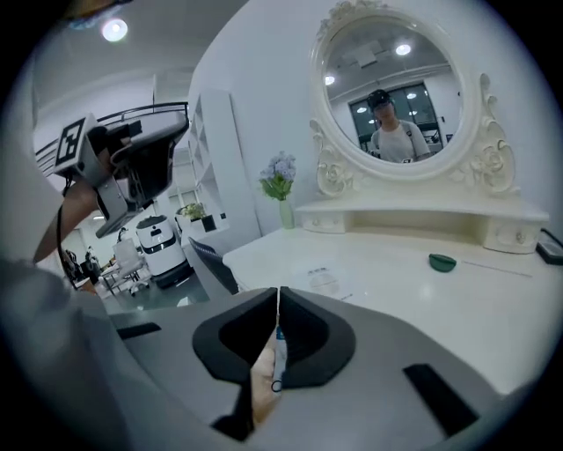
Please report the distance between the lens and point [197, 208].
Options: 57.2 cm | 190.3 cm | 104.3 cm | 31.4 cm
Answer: 104.3 cm
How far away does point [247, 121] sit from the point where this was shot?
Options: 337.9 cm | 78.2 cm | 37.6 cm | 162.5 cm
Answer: 78.2 cm
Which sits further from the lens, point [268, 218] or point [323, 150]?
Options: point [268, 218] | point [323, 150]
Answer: point [268, 218]
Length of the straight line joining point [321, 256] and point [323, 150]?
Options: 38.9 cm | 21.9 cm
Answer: 38.9 cm
